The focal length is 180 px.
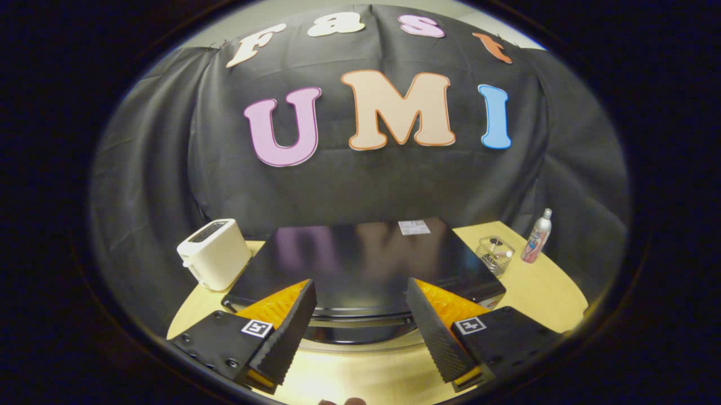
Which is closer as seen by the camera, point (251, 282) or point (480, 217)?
point (251, 282)

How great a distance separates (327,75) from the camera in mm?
417

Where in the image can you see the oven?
(360, 264)

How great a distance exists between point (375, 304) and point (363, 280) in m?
0.04

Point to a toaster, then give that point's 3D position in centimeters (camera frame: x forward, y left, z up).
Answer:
(213, 253), at (33.3, 37.9, -12.5)

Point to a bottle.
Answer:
[536, 236]

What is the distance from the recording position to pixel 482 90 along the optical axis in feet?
1.36

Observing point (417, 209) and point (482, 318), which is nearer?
point (482, 318)

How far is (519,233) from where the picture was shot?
678mm

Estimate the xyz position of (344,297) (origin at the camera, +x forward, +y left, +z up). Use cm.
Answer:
(16.7, 2.1, -10.2)

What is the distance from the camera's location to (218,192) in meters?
0.58

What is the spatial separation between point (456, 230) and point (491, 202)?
0.667 feet

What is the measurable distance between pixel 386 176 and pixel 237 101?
0.65 metres

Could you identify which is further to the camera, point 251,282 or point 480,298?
point 251,282

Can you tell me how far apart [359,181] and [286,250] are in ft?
1.23

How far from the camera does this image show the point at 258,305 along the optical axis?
0.09 meters

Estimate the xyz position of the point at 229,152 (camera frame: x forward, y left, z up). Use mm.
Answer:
(522, 506, 248)

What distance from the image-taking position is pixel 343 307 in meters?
0.15

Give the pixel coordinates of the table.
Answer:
(541, 298)

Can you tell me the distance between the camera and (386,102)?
456mm

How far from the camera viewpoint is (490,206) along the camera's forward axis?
617mm
